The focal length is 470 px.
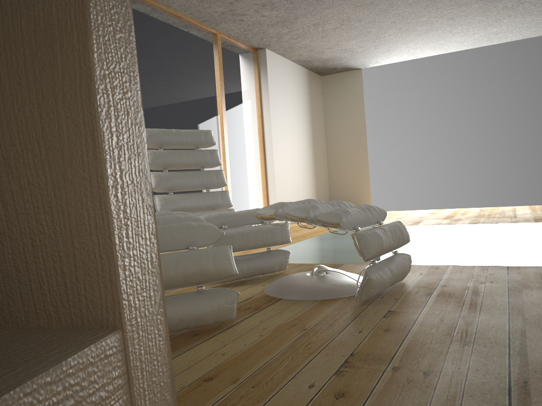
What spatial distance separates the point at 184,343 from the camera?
1.60 meters

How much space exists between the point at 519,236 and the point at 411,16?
3.09 meters

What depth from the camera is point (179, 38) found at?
4.99 metres

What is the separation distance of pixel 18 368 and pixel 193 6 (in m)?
5.10

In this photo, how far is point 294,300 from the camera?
2101 mm

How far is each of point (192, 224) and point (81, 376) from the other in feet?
5.40

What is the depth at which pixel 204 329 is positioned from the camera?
1754mm

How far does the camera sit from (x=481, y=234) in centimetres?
396

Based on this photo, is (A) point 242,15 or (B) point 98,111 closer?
(B) point 98,111

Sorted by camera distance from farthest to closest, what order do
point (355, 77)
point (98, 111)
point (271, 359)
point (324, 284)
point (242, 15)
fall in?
point (355, 77), point (242, 15), point (324, 284), point (271, 359), point (98, 111)

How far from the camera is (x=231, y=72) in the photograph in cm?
589

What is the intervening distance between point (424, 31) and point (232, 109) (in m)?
2.75

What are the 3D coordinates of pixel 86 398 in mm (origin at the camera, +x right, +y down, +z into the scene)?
(-83, 94, 210)

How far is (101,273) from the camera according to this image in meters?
0.24

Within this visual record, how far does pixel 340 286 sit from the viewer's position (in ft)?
7.06

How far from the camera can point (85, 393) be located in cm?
21

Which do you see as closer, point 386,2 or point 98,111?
point 98,111

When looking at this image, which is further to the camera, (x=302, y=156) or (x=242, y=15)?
(x=302, y=156)

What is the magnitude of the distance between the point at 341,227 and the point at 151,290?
175cm

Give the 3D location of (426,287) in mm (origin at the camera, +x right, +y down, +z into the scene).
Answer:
(720, 458, 2168)

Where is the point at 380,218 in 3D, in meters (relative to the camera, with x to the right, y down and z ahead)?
(0.55, 0.15, 2.35)

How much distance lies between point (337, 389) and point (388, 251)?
3.62ft

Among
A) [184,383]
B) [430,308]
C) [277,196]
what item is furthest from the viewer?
[277,196]
